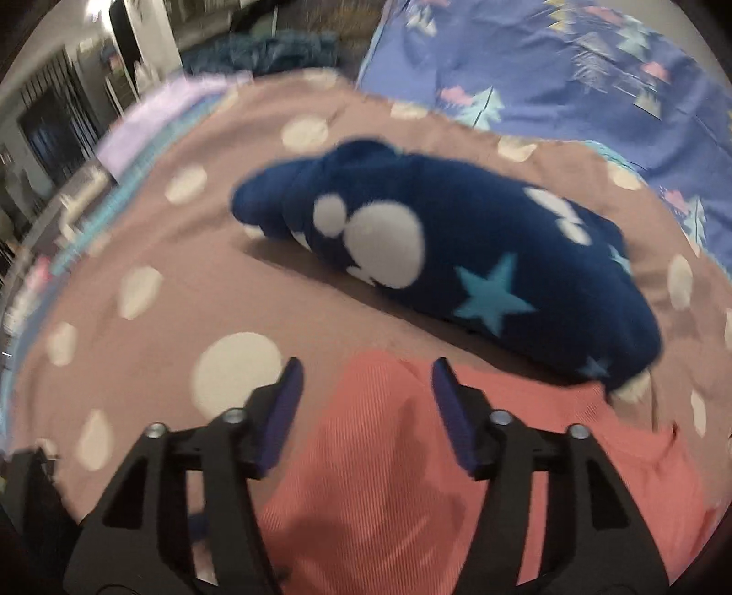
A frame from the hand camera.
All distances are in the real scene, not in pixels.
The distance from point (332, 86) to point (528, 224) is 18 in.
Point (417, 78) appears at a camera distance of 19 in.
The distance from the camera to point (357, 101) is 16 in.
